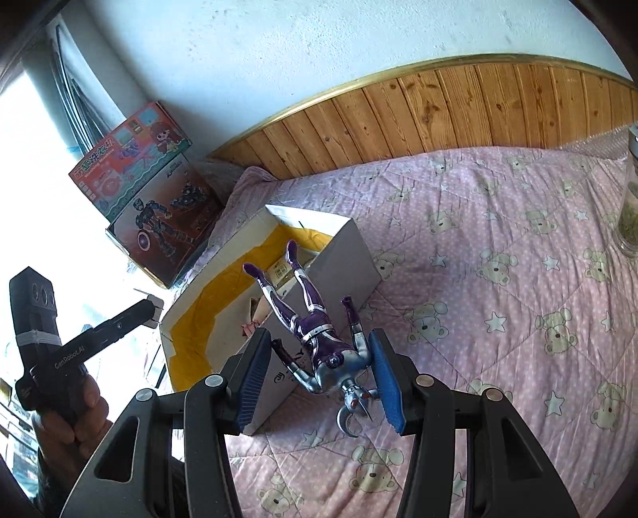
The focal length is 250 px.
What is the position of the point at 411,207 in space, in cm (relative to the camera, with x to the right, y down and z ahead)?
(17.2, -11.8, 42.5)

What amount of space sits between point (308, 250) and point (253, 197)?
0.461 m

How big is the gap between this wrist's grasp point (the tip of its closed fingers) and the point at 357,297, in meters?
0.205

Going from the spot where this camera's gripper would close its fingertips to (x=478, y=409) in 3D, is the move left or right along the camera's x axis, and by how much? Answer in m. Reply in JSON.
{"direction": "right", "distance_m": 0.054}

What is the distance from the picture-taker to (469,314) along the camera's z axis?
0.829 ft

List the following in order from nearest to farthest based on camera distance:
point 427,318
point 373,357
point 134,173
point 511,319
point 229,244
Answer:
point 373,357, point 511,319, point 427,318, point 229,244, point 134,173

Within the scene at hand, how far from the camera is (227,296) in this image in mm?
442

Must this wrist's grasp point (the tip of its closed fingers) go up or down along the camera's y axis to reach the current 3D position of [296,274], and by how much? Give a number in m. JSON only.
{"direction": "up", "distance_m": 0.034}

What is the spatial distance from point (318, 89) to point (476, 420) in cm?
68.2

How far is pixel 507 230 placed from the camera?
0.287 m

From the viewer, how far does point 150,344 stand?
595mm

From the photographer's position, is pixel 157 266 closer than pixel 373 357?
No

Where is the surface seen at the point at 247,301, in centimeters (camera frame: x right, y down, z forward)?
(-14.0, 6.1, 46.9)

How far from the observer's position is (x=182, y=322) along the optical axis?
39.4 cm

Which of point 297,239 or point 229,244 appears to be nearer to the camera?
point 229,244

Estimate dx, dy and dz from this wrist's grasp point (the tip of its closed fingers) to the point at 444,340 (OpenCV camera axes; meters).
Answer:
(0.145, 0.046, 0.123)

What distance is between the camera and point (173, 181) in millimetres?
785

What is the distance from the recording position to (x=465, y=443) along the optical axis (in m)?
0.165

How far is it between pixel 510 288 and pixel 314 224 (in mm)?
292

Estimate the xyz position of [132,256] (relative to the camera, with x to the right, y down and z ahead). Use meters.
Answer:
(-0.631, -0.046, 0.655)

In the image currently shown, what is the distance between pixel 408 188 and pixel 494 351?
36.4 cm

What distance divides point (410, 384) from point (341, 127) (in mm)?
652

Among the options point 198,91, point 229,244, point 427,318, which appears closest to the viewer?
point 427,318

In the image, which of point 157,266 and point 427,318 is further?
point 157,266

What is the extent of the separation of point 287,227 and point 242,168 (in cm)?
55.5

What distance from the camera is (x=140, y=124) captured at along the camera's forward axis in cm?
65.0

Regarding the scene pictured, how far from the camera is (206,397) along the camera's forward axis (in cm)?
6.7
